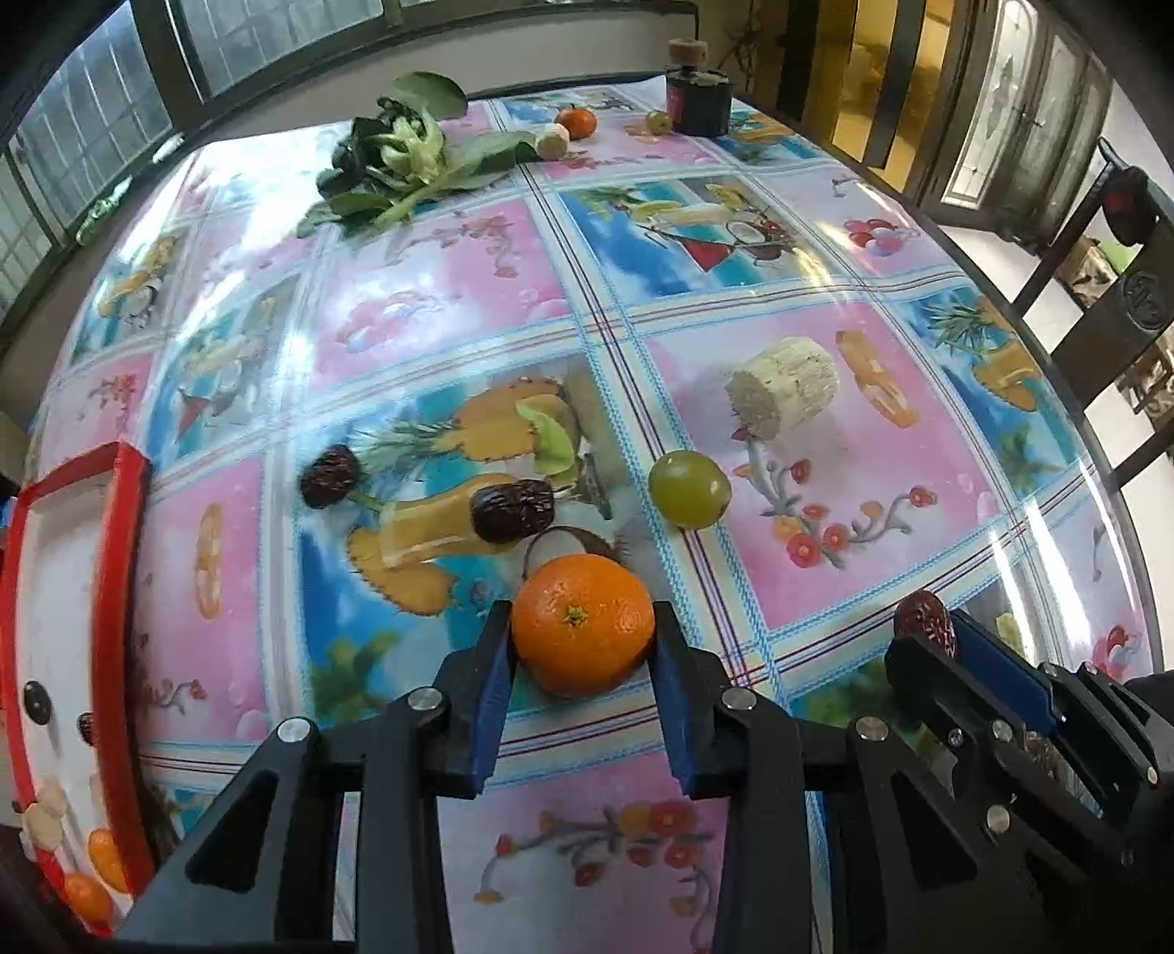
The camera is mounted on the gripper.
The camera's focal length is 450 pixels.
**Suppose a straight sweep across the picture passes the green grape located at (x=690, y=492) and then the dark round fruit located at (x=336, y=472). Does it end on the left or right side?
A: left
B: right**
A

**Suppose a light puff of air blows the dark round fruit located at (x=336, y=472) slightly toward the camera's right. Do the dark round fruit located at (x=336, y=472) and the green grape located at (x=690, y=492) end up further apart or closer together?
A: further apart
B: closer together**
B

